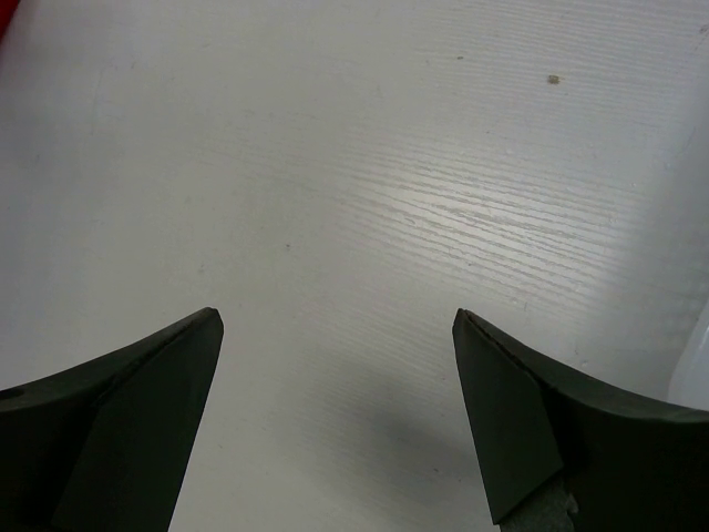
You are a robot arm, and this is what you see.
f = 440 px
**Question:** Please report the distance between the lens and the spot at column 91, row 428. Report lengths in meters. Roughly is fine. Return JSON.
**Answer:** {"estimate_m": 0.08}

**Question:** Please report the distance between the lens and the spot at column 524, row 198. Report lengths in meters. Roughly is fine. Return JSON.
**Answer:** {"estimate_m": 0.24}

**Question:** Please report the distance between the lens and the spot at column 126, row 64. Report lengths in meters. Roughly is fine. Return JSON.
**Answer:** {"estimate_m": 0.35}

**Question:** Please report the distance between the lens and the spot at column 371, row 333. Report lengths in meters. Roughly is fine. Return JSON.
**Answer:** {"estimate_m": 0.27}

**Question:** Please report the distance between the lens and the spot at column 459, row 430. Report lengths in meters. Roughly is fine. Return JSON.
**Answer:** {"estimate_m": 0.25}

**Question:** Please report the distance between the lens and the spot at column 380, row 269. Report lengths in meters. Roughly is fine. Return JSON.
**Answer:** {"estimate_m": 0.27}

